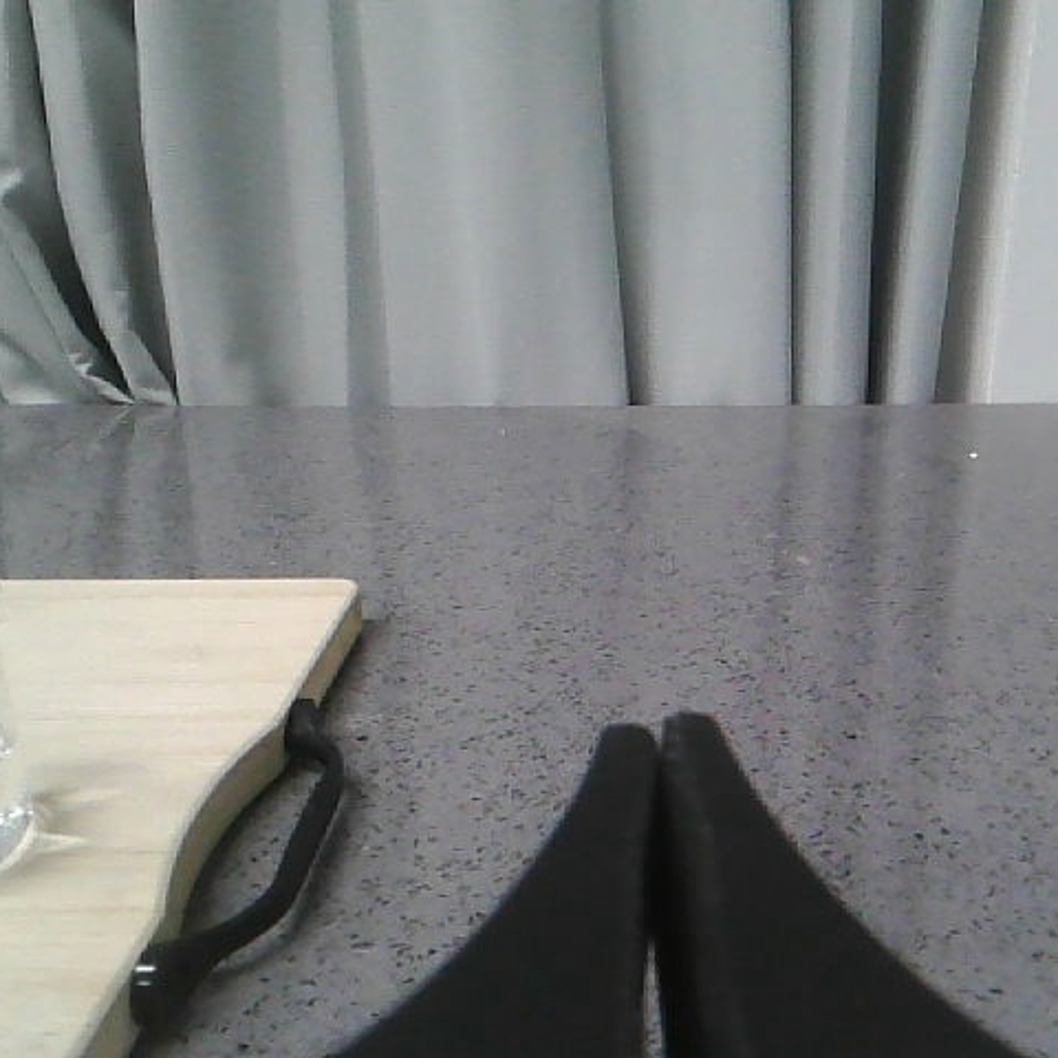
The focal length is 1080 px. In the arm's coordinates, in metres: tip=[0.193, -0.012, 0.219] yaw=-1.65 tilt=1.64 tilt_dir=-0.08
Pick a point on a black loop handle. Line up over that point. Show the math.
Black loop handle: pixel (168, 970)
Where the gripper would land: below the image
Offset right in the image ≈ -0.104 m
Offset up in the image ≈ 0.081 m
Image right, in the arm's axes = (cos(yaw), sin(yaw)) = (cos(-1.65), sin(-1.65)) = (-0.079, -0.997)
Image up, in the arm's axes = (-sin(yaw), cos(yaw)) = (0.997, -0.079)
Move = offset right * image right + offset up * image up = -0.104 * (-0.079, -0.997) + 0.081 * (0.997, -0.079) = (0.089, 0.097) m
Target = tip + move = (0.193, -0.012) + (0.089, 0.097) = (0.282, 0.085) m
Distance to move = sqrt(0.089^2 + 0.097^2) = 0.132 m
Already lined up (within 0.02 m)? 0.132 >= 0.02, so no
